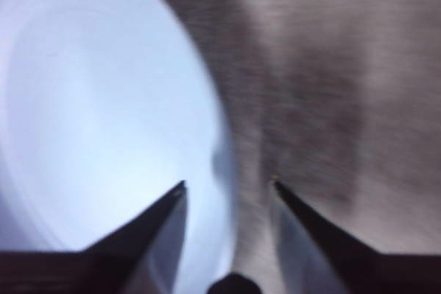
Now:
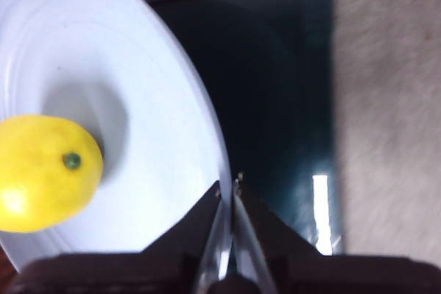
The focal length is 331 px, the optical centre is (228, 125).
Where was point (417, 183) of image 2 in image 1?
out of view
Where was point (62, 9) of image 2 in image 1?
out of view
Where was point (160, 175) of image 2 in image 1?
out of view
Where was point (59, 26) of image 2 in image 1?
out of view
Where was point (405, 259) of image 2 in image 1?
on the gripper
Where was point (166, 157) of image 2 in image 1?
out of view
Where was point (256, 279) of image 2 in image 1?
on the gripper
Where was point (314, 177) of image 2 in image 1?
out of view
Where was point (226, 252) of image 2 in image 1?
moved
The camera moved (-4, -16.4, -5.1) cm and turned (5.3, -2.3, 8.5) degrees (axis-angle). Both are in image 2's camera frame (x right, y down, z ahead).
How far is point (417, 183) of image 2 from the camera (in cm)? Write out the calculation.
Same point in image 1: out of view, so can't triangulate
Estimated depth ~ 14.2 cm
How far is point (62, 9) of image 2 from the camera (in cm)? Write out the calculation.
Same point in image 1: out of view, so can't triangulate
Estimated depth ~ 16.0 cm
